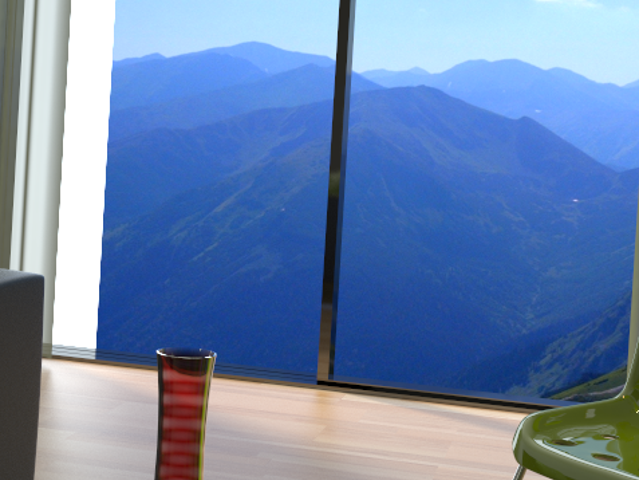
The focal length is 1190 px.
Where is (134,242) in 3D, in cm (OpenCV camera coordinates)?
(-164, 2, 1047)

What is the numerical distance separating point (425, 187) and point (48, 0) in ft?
21.0

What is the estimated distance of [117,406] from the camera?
13.1 feet

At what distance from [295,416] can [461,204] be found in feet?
22.0

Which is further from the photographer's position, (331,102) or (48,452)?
(331,102)

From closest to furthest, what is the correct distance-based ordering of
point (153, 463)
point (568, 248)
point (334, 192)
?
point (153, 463), point (334, 192), point (568, 248)

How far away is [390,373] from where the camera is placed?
35.2 feet

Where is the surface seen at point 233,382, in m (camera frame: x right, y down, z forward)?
(-0.32, 0.53, 4.51)

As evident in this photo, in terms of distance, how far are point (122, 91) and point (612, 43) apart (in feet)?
13.9

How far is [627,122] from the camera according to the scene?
33.3ft

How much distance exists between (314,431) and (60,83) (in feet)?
5.53

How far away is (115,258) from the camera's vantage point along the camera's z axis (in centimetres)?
1041

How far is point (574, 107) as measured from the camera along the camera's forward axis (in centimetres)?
1028

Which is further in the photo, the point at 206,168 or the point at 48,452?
the point at 206,168

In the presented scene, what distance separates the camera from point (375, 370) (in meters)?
10.7

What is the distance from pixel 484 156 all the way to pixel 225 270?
2.50 metres

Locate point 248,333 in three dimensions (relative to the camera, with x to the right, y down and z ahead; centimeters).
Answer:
(-64, 83, 1076)

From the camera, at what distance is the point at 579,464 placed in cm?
207

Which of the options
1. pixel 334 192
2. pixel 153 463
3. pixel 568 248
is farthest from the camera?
pixel 568 248

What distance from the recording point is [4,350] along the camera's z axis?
2305 mm

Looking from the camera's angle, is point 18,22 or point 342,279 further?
point 342,279

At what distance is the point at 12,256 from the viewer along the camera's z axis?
4.62 metres

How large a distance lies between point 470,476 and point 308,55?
7.48 metres
